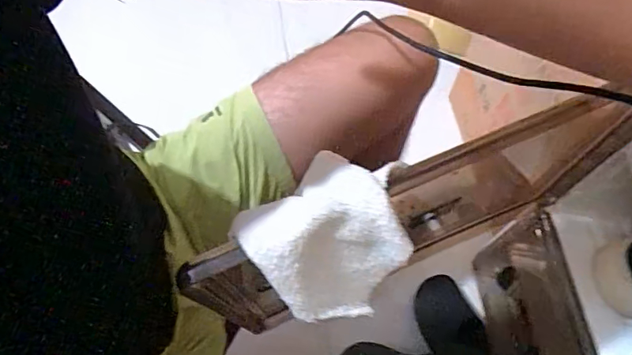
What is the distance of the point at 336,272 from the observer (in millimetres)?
285

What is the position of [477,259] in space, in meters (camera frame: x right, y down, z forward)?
(0.308, 0.156, 0.915)

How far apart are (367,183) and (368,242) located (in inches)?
1.35

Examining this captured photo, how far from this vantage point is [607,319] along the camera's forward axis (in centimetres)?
57.4

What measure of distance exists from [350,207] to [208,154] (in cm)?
30.8

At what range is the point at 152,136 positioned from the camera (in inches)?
24.73

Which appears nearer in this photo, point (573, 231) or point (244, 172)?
point (244, 172)

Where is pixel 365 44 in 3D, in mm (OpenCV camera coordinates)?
(56, -152, 549)

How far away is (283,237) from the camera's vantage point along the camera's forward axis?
0.26 metres

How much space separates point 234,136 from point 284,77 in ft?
0.29

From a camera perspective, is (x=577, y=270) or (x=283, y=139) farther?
(x=577, y=270)

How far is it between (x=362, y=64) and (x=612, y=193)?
1.194 feet

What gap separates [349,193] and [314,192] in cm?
2.1

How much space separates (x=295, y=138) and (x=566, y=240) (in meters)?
0.37

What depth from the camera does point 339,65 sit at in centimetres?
54.1

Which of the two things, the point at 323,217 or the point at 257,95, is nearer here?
the point at 323,217

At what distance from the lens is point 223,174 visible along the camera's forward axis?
0.54m

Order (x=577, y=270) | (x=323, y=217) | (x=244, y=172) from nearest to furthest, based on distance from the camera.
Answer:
(x=323, y=217), (x=244, y=172), (x=577, y=270)

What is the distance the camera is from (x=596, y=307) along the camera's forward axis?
584 millimetres

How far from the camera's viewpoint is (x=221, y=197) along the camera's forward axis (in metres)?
0.54

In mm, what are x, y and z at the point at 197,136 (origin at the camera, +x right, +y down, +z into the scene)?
(-136, -47, 554)

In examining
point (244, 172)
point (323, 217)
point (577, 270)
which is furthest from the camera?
point (577, 270)

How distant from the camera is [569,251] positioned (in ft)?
2.01
